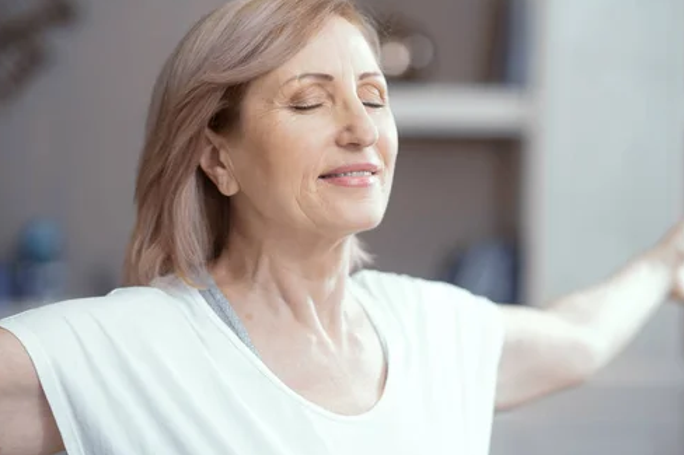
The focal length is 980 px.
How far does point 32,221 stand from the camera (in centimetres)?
258

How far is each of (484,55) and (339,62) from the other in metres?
1.68

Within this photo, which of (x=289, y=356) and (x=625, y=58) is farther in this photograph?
(x=625, y=58)

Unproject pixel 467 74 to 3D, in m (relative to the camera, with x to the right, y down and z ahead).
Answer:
(0.34, -0.41, 2.64)

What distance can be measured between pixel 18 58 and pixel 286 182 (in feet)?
5.80

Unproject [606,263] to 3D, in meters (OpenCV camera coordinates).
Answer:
(0.65, 0.09, 2.39)

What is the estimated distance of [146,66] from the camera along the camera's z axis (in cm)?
258

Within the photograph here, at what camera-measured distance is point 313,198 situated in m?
1.01

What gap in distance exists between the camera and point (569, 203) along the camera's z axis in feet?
7.79

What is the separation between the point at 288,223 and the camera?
1.04m

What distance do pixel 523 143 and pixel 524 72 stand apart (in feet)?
0.58

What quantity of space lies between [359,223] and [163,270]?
9.3 inches

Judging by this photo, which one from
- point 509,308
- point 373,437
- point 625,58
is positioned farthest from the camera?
point 625,58

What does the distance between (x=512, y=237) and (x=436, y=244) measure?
0.21 meters

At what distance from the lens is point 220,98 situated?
40.9 inches

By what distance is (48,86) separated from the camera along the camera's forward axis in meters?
2.59

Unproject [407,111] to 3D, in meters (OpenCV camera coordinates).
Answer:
(0.16, -0.28, 2.38)

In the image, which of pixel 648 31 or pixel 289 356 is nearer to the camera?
pixel 289 356

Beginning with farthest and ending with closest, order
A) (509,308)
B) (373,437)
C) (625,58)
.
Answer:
(625,58) > (509,308) > (373,437)

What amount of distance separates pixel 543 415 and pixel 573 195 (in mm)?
544

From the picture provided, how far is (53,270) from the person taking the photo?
8.22 feet

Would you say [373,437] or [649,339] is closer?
[373,437]

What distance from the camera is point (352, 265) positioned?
1.29m
